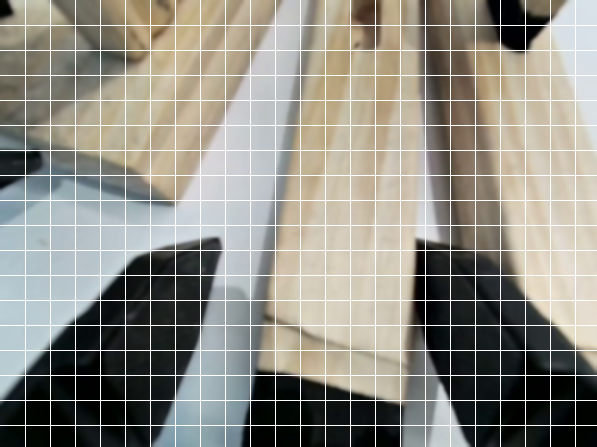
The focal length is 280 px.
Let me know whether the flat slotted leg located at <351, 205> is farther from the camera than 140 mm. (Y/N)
N
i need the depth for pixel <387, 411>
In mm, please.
~69 mm
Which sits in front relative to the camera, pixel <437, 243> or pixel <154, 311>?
pixel <154, 311>
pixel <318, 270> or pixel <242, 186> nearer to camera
pixel <318, 270>
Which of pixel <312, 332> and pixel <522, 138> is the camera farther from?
pixel <522, 138>
